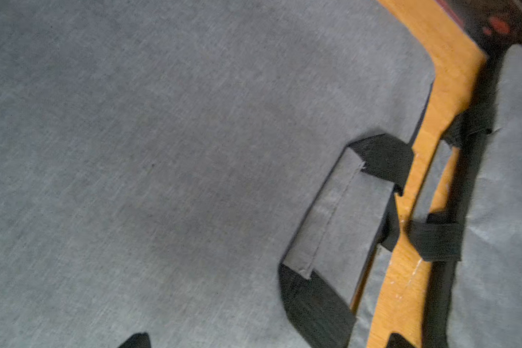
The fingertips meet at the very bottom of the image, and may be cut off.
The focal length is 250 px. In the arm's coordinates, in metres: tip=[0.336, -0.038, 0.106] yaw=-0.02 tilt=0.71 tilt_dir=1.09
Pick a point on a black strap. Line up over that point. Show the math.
Black strap: pixel (385, 153)
Going straight down, the gripper lands at: (222, 308)
Gap right in the picture ≈ 0.123 m
Gap up in the picture ≈ 0.100 m
Picture right, in the arm's axes = (cos(yaw), sin(yaw)) = (cos(-0.02), sin(-0.02)) = (1.000, -0.020)
Picture up, in the arm's axes = (-sin(yaw), cos(yaw)) = (0.020, 1.000)
Move = gap right × picture right + gap up × picture up = 0.123 × (1.000, -0.020) + 0.100 × (0.020, 1.000) = (0.125, 0.098) m
Target = tip + move = (0.336, -0.038) + (0.125, 0.098) = (0.461, 0.060) m
Length of the move = √(0.125² + 0.098²) = 0.159 m
Lined up before moving (within 0.02 m)? 0.159 ≥ 0.02, so no
